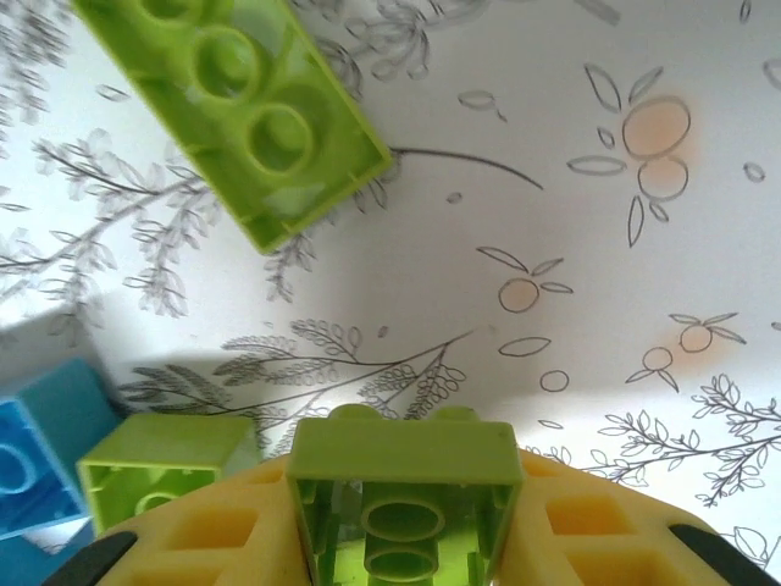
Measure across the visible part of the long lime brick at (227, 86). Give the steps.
Real size ≈ 3.4 cm
Edge pixels: (168, 131), (302, 29)
Size in the image = √((302 - 168)² + (131 - 29)²) = 168 px
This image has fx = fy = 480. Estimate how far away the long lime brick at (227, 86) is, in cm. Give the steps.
Depth = focal length × real size / size in the image = 480 × 3.4 / 168 = 9.7 cm
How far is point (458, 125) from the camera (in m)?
0.096
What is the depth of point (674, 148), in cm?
9.4
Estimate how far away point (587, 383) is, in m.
0.109
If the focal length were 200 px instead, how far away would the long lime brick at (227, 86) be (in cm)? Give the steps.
Depth = focal length × real size / size in the image = 200 × 3.4 / 168 = 4.0 cm
